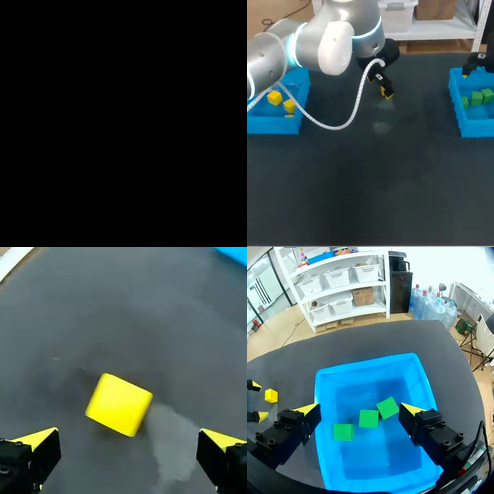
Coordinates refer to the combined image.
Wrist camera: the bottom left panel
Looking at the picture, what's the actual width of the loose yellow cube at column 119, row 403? 34 mm
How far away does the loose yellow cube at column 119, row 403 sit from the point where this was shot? 115 mm
